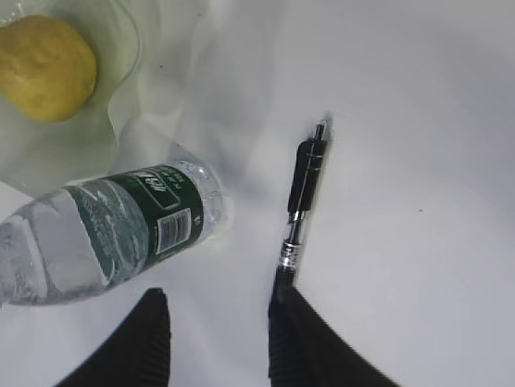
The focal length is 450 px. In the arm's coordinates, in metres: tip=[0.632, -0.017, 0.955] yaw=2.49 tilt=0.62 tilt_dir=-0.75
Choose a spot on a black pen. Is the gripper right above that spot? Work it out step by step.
Black pen: pixel (302, 199)
Where the gripper would land: (385, 161)
Error right in the image ≈ -0.042 m
Error up in the image ≈ -0.029 m
Image right, in the arm's axes = (cos(yaw), sin(yaw)) = (cos(2.49), sin(2.49)) = (-0.795, 0.606)
Image up, in the arm's axes = (-sin(yaw), cos(yaw)) = (-0.606, -0.795)
Move = error right × image right + error up × image up = -0.042 × (-0.795, 0.606) + (-0.029) × (-0.606, -0.795) = (0.051, -0.002) m
Goal = tip + move = (0.632, -0.017) + (0.051, -0.002) = (0.683, -0.019) m
Length of the move = √(0.051² + (-0.002)²) = 0.051 m
Lined up (within 0.02 m)? 0.051 ≥ 0.02, so no
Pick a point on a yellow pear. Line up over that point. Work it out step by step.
Yellow pear: pixel (29, 65)
Where the gripper would land: (385, 161)
Error right in the image ≈ -0.223 m
Error up in the image ≈ 0.043 m
Image right, in the arm's axes = (cos(yaw), sin(yaw)) = (cos(2.49), sin(2.49)) = (-0.795, 0.606)
Image up, in the arm's axes = (-sin(yaw), cos(yaw)) = (-0.606, -0.795)
Move = error right × image right + error up × image up = -0.223 × (-0.795, 0.606) + 0.043 × (-0.606, -0.795) = (0.151, -0.169) m
Goal = tip + move = (0.632, -0.017) + (0.151, -0.169) = (0.783, -0.186) m
Length of the move = √(0.151² + (-0.169)²) = 0.227 m
Lined up already (within 0.02 m)? 0.227 ≥ 0.02, so no
